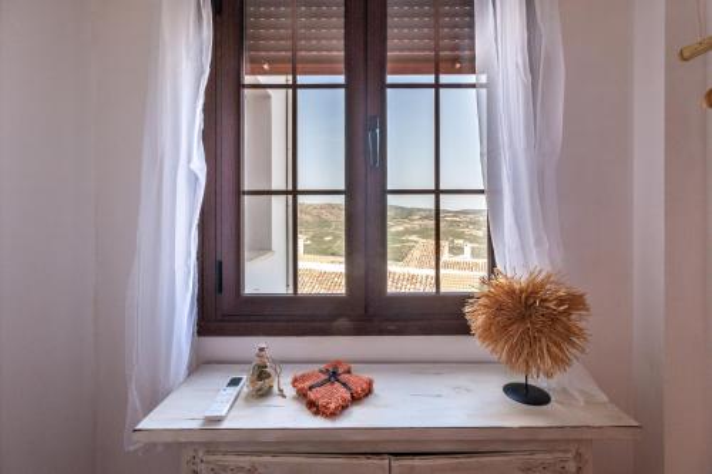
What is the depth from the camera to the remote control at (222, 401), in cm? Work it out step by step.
Opposite edges: (241, 375), (211, 421)
Real span parallel to the image plane ≈ 15.5 cm
Apparent span = √((241 - 211)² + (421 - 375)²) = 55 px
Focal length ≈ 380 px
Depth = focal length · real span / apparent span = 380 · 15.5 / 55 = 107.1 cm
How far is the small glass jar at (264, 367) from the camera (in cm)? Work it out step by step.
Opposite edges: (259, 344), (268, 395)
Real span parallel to the image plane ≈ 15.8 cm
Apparent span = √((268 - 259)² + (395 - 344)²) = 52 px
Depth = focal length · real span / apparent span = 380 · 15.8 / 52 = 115.5 cm
